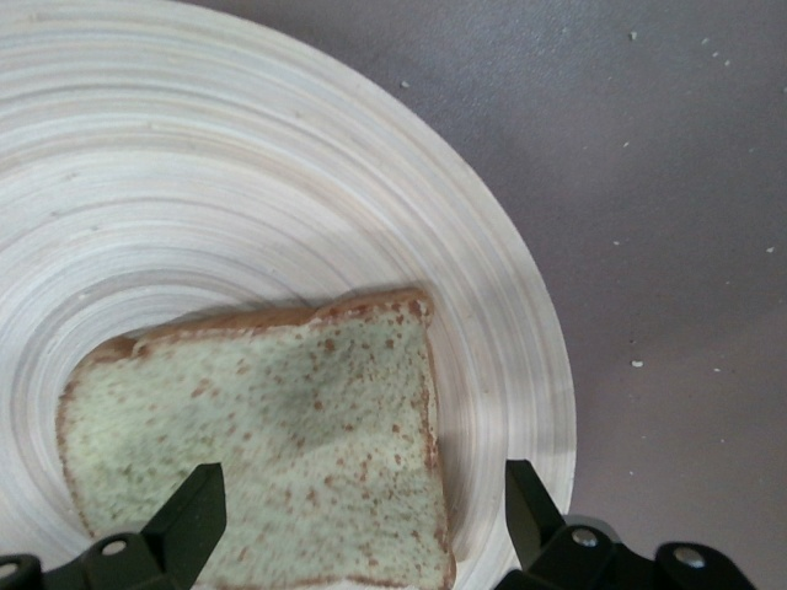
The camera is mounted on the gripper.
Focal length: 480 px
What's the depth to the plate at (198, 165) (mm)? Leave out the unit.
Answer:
149
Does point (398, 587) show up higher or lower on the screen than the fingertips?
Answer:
lower
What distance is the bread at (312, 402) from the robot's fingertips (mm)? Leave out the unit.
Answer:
30
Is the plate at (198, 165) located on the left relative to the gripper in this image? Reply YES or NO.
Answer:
YES
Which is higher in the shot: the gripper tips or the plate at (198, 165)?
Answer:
the plate at (198, 165)
